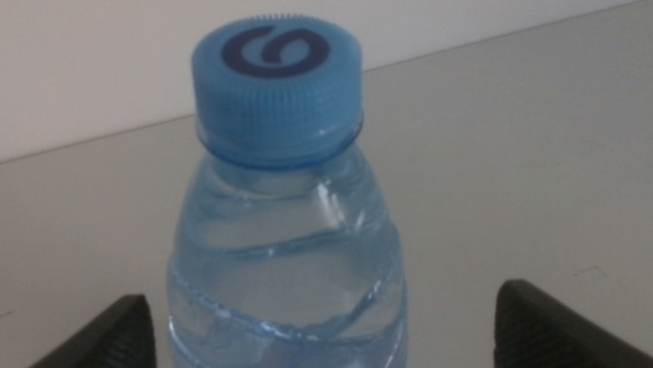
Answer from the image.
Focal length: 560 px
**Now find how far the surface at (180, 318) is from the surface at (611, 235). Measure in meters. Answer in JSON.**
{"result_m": 0.221}

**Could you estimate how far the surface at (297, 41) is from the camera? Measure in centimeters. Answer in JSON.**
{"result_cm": 37.6}

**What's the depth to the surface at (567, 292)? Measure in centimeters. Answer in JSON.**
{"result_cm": 26.6}

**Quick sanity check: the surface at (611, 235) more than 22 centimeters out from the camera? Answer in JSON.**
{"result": true}

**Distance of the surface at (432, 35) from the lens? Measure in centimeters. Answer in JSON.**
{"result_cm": 43.0}

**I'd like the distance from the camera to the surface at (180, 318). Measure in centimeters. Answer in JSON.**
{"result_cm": 25.4}

